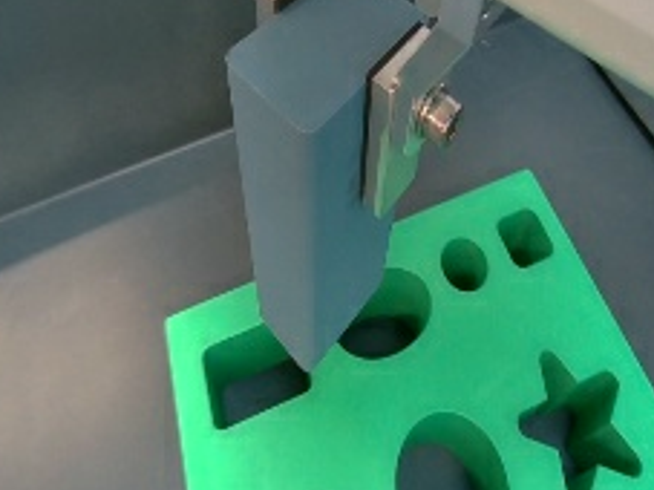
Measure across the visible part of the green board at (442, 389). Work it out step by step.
Actual size ≈ 24.2 cm
Edges: (174, 389), (649, 389)
Apparent size = 649 - 174 = 475 px
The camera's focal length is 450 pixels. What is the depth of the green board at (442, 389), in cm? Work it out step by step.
Distance = focal length * actual size / apparent size = 450 * 24.2 / 475 = 22.9 cm
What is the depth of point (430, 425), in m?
0.235
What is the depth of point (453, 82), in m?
0.382
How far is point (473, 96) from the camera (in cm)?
37.4
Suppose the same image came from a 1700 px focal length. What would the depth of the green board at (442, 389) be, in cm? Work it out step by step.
Distance = focal length * actual size / apparent size = 1700 * 24.2 / 475 = 86.6 cm
